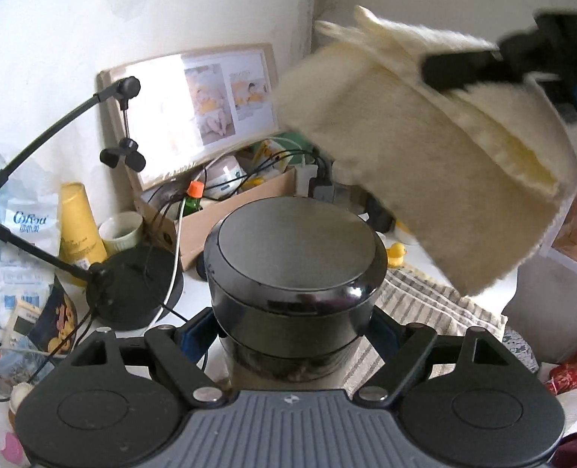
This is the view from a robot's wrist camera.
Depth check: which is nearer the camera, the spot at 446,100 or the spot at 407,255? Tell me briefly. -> The spot at 446,100 is closer to the camera.
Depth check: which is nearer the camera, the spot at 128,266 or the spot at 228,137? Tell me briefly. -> The spot at 128,266 is closer to the camera.
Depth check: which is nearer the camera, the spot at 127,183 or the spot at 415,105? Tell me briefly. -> The spot at 415,105 is closer to the camera.
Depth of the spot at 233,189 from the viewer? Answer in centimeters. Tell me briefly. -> Estimated at 49.5 centimeters.
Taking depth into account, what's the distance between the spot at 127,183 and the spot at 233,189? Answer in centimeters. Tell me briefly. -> Just about 21.0 centimeters.
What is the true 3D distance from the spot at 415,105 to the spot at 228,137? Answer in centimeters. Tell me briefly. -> Estimated: 49.2 centimeters.
